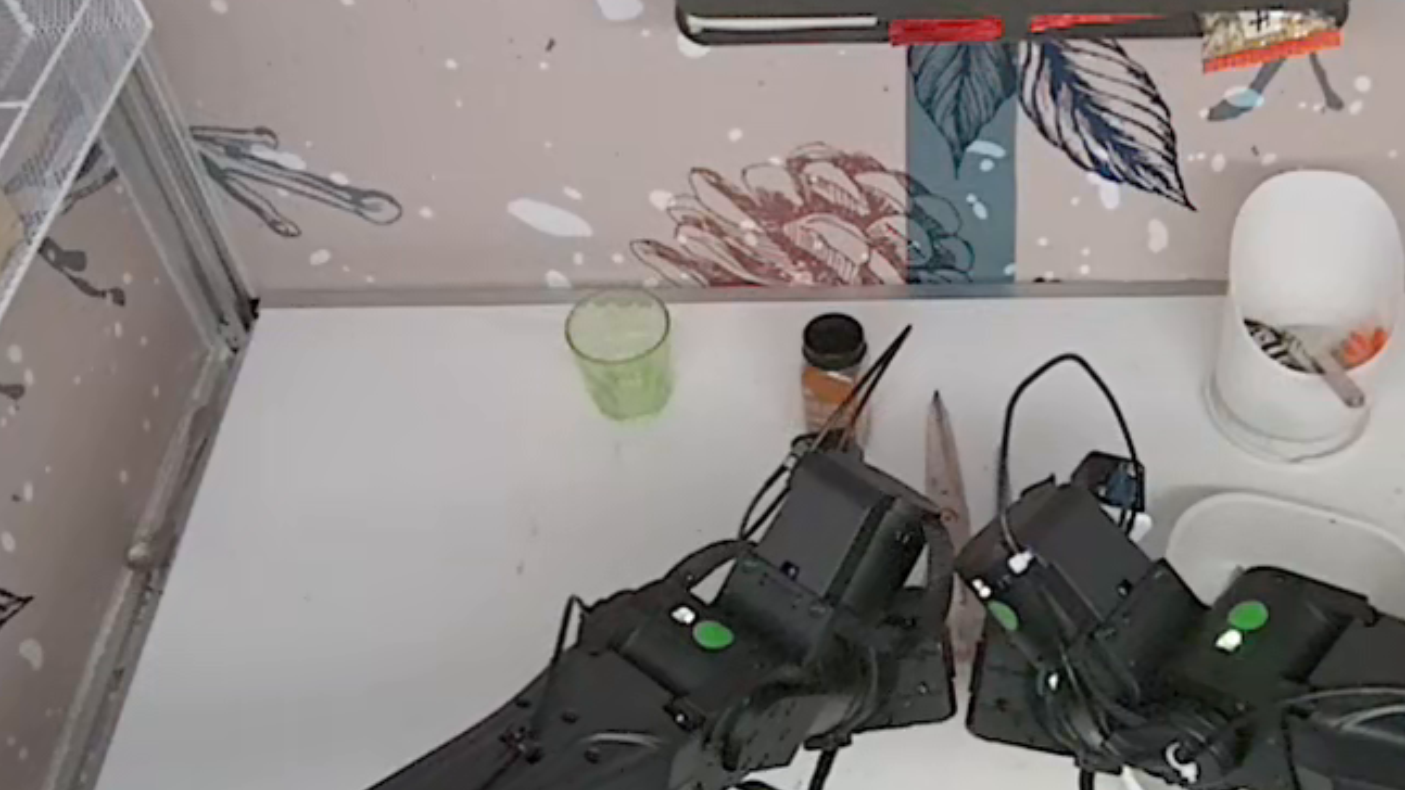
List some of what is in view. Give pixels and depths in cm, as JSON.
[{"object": "small snack packet", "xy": [1225, 37], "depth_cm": 91.0}, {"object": "white round container", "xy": [1321, 250], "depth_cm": 107.4}, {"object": "green plastic cup", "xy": [624, 341], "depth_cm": 113.4}]
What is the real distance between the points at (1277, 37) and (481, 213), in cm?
63.1
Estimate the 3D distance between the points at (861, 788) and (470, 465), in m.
0.40
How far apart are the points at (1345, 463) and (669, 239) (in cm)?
54.3
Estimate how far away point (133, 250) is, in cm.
116.7
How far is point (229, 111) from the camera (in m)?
1.15
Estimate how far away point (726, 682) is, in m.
0.59
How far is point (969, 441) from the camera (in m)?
1.13
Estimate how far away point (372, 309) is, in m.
1.26
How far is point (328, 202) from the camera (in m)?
1.22
